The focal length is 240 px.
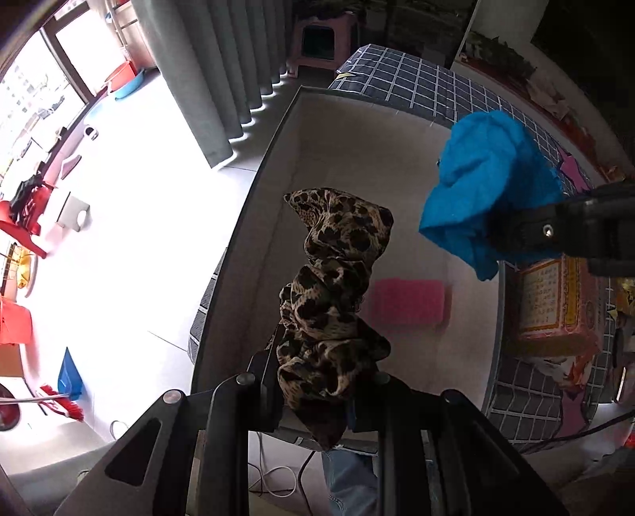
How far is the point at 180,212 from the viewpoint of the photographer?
2.838 feet

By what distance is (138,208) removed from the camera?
0.874 m

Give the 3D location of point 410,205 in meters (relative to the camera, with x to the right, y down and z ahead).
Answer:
(0.117, -0.078, 0.264)

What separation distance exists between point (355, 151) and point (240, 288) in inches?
8.16

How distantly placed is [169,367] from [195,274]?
0.356 m

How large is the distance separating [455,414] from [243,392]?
0.067 meters

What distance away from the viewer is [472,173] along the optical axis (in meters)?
0.077

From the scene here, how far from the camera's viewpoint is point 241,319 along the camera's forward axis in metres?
0.205

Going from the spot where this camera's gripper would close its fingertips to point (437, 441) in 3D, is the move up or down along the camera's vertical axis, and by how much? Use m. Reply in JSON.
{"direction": "down", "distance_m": 0.017}

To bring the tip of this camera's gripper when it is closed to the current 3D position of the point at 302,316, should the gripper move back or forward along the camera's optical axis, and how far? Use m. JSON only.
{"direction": "back", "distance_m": 0.053}

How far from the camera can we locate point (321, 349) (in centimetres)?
7.1

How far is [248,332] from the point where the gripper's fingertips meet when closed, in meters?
0.112

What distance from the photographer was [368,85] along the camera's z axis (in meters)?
0.325

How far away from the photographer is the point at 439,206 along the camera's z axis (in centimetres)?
9.1

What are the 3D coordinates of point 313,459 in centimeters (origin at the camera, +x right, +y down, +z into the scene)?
(0.7, 62.9, 63.9)

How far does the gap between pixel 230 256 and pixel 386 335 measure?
0.165 metres

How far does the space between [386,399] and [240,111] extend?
3.720 ft

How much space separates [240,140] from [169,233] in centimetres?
51.5

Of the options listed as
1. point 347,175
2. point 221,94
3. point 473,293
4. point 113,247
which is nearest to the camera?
point 473,293

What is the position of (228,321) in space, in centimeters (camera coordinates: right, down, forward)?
(-6.0, 3.7, 16.9)

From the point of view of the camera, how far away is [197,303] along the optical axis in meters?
0.775

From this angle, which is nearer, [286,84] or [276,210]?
[276,210]

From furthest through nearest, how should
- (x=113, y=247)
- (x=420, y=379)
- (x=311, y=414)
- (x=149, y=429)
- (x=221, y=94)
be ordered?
(x=113, y=247)
(x=221, y=94)
(x=420, y=379)
(x=311, y=414)
(x=149, y=429)

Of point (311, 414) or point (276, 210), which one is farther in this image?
point (276, 210)

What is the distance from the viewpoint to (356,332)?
0.077m

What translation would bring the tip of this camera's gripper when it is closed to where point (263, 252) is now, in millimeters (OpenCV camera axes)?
(-45, -52, 99)

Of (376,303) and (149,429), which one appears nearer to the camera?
(149,429)
